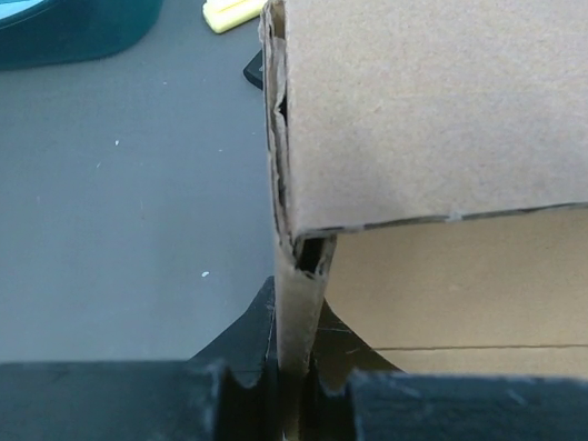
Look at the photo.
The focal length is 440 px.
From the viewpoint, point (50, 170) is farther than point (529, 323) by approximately 2.9 in.
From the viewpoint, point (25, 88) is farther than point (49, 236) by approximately 1.5 in.
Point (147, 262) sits 9.6 in from the camera.
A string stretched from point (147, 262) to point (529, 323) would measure 7.8 in.
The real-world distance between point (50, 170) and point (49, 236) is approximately 1.7 in.
